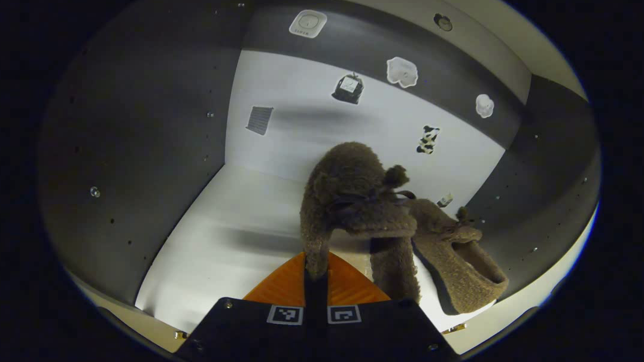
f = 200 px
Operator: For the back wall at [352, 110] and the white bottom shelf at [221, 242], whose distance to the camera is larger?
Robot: back wall
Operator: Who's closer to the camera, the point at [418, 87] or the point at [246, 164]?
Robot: point at [418, 87]
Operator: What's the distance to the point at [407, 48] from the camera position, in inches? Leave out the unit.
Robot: 6.4
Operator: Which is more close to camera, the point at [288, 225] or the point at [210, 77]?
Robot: point at [210, 77]
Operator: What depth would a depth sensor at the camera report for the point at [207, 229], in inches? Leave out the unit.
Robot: 6.7
